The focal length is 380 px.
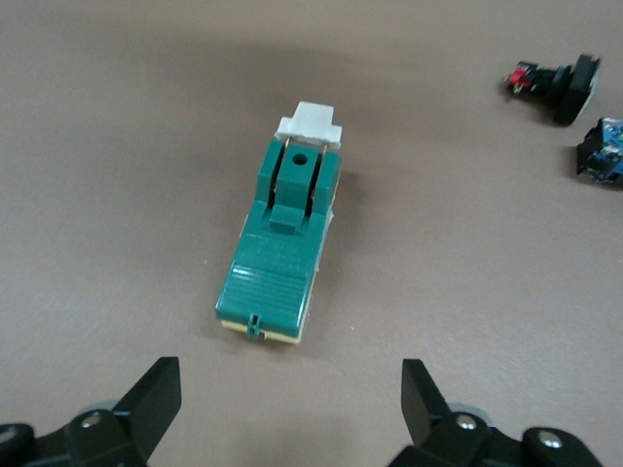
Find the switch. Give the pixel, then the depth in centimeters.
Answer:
(282,264), 19.8 centimeters

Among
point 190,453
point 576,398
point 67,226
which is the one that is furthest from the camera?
point 67,226

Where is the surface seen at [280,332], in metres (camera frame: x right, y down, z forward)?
(-0.017, 0.047, 0.189)

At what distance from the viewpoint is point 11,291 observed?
21.2 cm

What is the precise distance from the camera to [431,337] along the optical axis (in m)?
0.214

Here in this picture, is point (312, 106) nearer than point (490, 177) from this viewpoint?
Yes

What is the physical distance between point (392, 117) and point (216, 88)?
0.477ft

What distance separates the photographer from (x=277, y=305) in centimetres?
18.7

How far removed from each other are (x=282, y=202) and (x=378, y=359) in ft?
0.330

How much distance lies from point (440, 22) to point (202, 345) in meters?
0.375

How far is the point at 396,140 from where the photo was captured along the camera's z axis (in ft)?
0.953

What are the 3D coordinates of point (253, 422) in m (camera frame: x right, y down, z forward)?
(-0.030, 0.092, 0.186)

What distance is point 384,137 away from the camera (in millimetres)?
291

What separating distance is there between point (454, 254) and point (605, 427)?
118mm

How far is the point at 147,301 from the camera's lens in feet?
0.701

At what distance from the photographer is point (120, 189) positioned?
252mm

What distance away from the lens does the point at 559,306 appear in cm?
22.8

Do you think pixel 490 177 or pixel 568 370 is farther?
pixel 490 177
